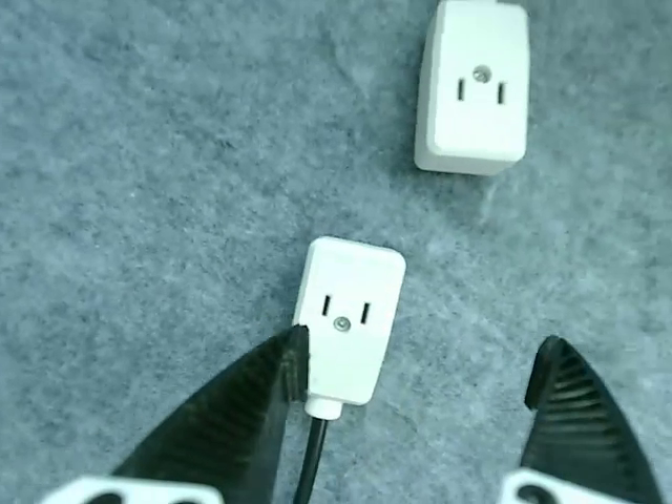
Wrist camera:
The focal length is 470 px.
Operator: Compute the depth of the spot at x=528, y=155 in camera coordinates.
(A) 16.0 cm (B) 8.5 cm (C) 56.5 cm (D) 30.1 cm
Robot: (A) 16.0 cm
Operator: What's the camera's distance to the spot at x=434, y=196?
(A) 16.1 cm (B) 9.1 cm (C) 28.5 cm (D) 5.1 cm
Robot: (A) 16.1 cm
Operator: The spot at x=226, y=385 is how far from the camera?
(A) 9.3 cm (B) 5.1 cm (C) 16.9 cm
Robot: (A) 9.3 cm
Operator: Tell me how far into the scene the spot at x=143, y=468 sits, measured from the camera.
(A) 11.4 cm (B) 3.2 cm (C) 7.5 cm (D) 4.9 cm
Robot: (C) 7.5 cm
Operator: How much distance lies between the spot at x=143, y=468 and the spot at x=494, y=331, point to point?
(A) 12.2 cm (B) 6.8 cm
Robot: (A) 12.2 cm
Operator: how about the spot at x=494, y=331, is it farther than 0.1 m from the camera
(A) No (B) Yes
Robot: (B) Yes
